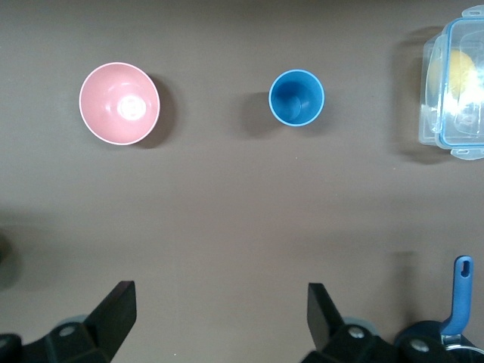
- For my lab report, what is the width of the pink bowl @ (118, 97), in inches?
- approximately 5.2 inches
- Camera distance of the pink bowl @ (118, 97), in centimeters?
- approximately 52.6 centimeters
